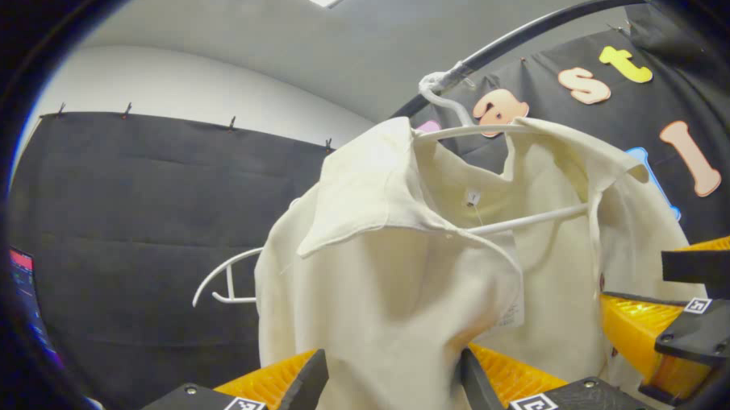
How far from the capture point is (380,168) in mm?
140

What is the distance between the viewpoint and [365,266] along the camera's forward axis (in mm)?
151

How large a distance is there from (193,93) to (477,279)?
2.174 m

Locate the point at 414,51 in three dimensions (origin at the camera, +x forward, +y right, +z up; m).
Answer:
(2.030, 0.419, 1.675)

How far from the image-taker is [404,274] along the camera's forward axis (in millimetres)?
145

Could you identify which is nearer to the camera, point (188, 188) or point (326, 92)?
point (188, 188)

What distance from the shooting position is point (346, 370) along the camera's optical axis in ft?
0.432

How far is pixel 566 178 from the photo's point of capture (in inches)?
6.86

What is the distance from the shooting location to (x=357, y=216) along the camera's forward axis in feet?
0.384

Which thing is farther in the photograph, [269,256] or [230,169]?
[230,169]

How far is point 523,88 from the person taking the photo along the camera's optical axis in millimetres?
829

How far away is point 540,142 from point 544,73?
96.8 centimetres

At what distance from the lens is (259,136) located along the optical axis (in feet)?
4.281

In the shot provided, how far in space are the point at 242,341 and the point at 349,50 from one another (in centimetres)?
251.6

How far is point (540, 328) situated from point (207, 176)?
1210mm

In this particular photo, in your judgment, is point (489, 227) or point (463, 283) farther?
point (489, 227)

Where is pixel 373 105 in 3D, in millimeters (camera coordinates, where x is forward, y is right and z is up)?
(2732, 77, 1291)
